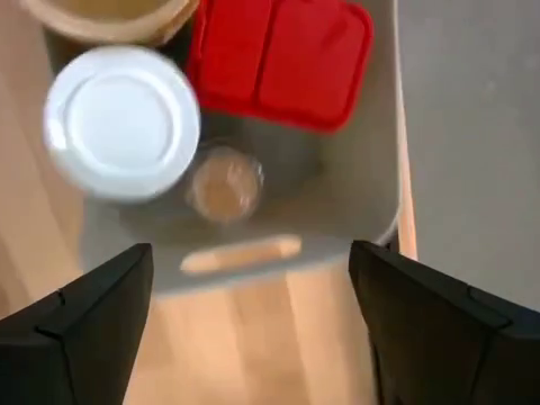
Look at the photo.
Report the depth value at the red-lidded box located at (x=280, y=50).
approx. 12.9 cm

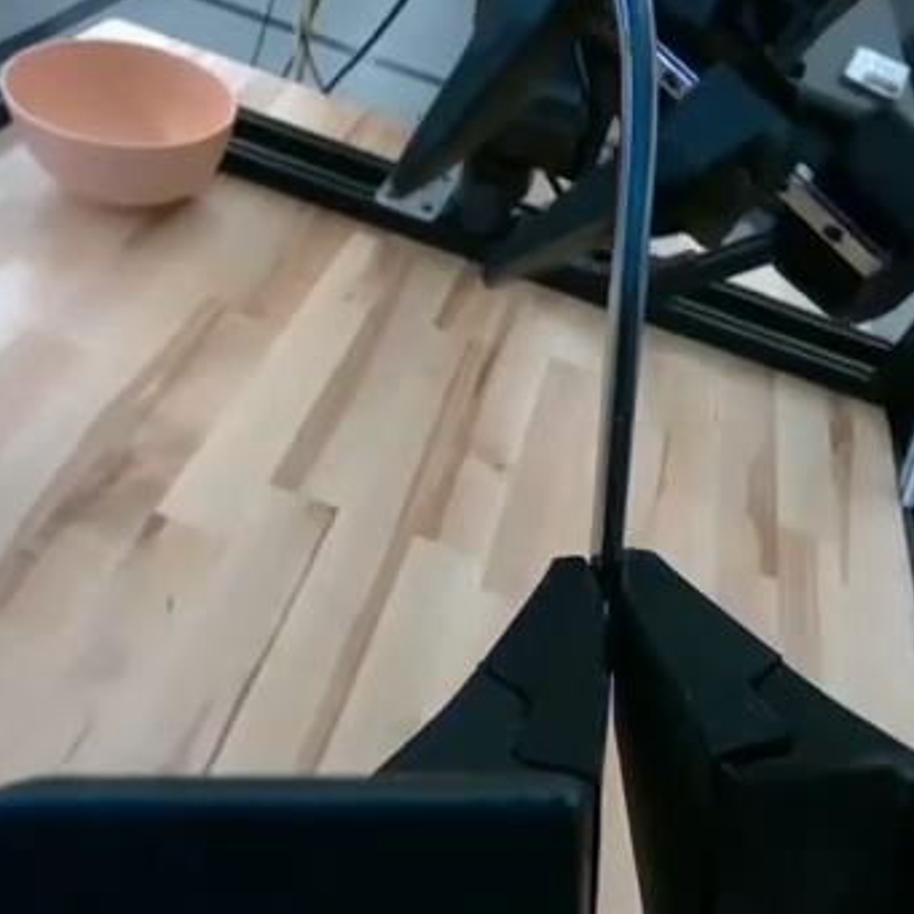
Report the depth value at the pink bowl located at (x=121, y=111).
approx. 64.5 cm

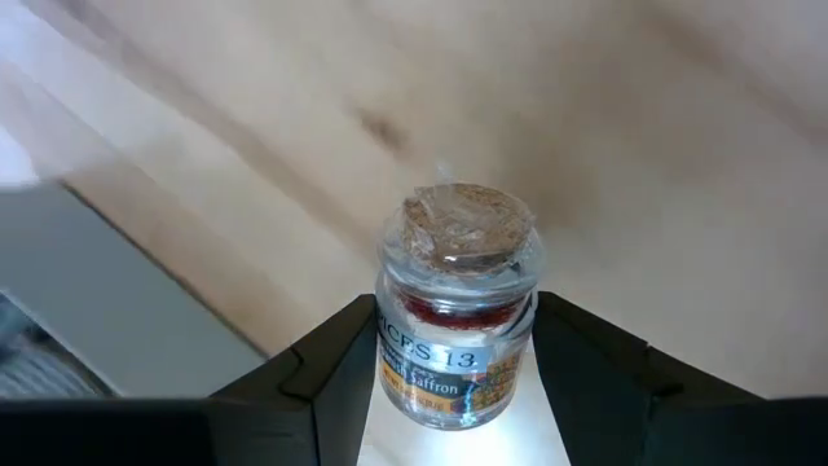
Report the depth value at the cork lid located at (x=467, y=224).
approx. 9.4 cm

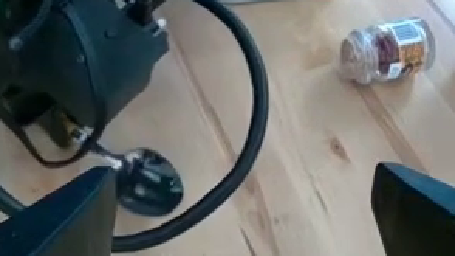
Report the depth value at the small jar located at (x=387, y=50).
approx. 34.9 cm

